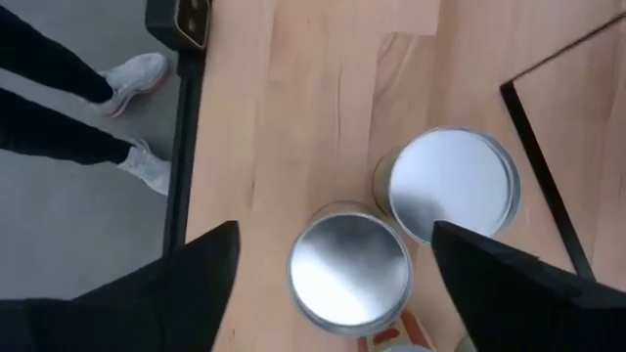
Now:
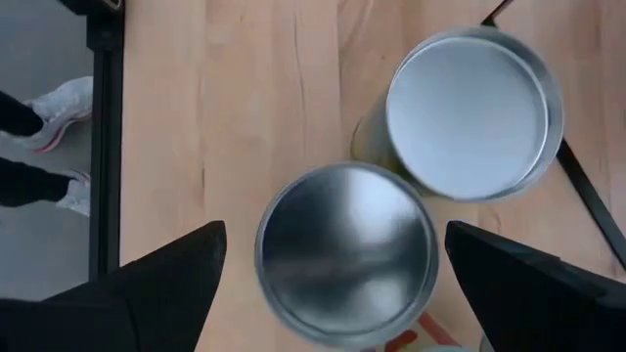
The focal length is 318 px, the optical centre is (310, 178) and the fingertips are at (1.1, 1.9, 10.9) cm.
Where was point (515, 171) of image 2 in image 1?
[488, 223]
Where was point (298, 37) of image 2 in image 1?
[341, 82]
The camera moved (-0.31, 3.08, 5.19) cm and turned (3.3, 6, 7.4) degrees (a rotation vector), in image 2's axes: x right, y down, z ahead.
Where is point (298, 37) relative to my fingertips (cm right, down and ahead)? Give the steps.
In image 1: (341, 82)
Lens distortion: small
Corrected for the turn = (341, 82) rotated by (-3.3, -6, -7.4) degrees = (296, 101)
Parallax in y = 101 - 37 = 64 px
Pixels from centre = 101 - 178 = -77 px
Depth = (focal length * move down - pixels from centre * move ahead) / parallax = (318 * 3.08 - (-77) * 5.19) / 64 = (979.44 - (-399.63)) / 64 = 1379.07 / 64 = 21.5 cm
Right of the camera = (x - centre x) * depth / focal length = (298 - 310) * 21.5 / 318 = -0.8 cm
Down from the camera = (y - centre y) * depth / focal length = (37 - 178) * 21.5 / 318 = -9.5 cm
From the fingertips = (right, down, depth) - fingertips = (-0.8, -9.5, 21.5) - (1.1, 1.9, 10.9) = (-1.9, -11.4, 10.6) cm
Between the fingers? no
